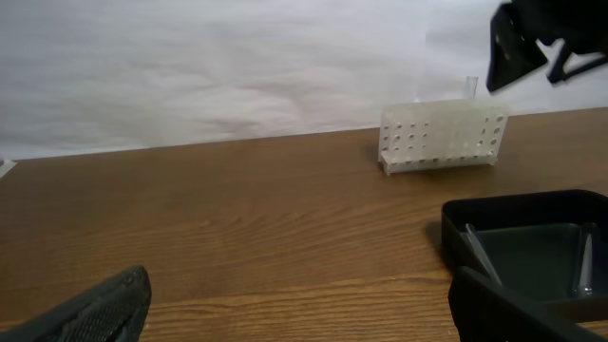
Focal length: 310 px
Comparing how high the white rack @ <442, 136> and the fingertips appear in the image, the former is higher.
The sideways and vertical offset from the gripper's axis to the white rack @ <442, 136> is 0.193 m to the right and 0.084 m down.
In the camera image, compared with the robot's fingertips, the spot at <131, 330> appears lower.
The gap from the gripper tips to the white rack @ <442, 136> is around 0.433 m.
